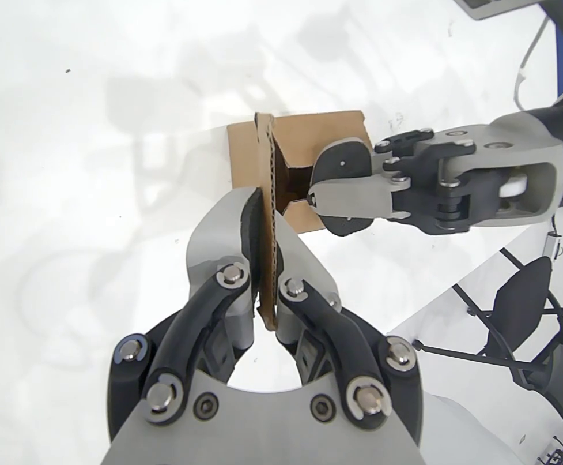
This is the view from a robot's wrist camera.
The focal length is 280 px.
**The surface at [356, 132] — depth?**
192 mm

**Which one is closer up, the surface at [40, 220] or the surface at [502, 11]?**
the surface at [502, 11]

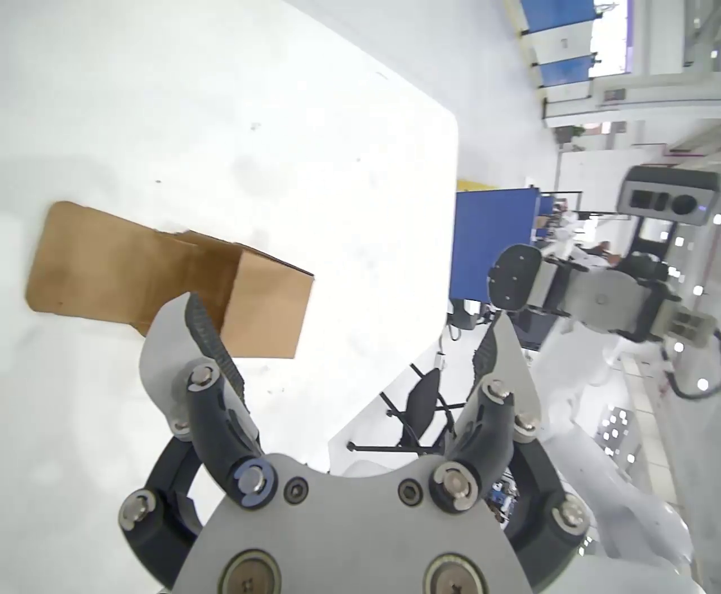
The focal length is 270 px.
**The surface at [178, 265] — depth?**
229 mm

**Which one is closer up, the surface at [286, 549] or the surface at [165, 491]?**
the surface at [286, 549]

